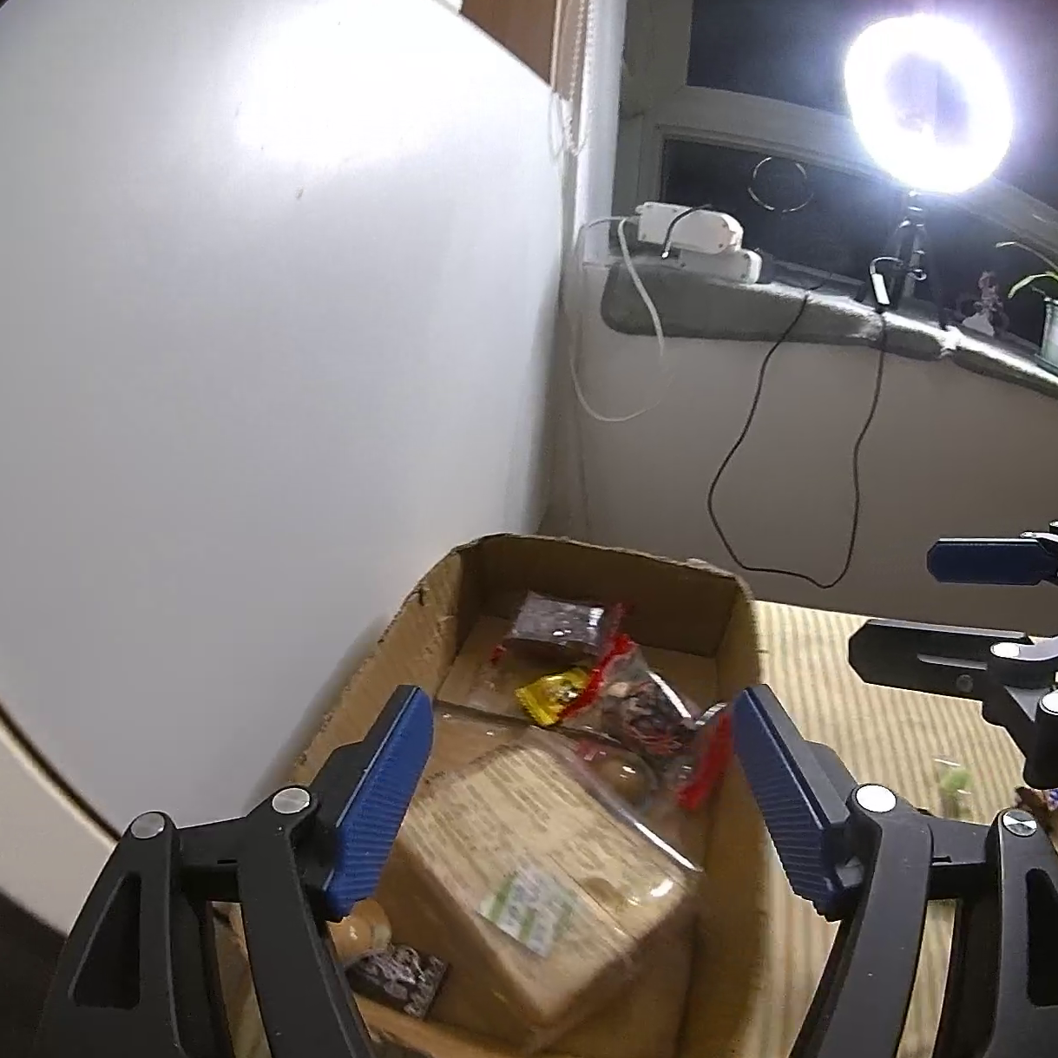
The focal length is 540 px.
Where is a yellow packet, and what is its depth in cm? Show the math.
Pixel: (548, 695)
Opposite edges: (526, 711), (587, 681)
Size in pixels = √((587 − 526)² + (711 − 681)²) = 68 px
Physical size ≈ 3.6 cm
Distance = focal length × physical size ÷ size in pixels = 540 × 3.6 ÷ 68 = 28.6 cm
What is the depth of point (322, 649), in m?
0.23
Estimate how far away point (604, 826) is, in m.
0.18
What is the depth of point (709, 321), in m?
0.55
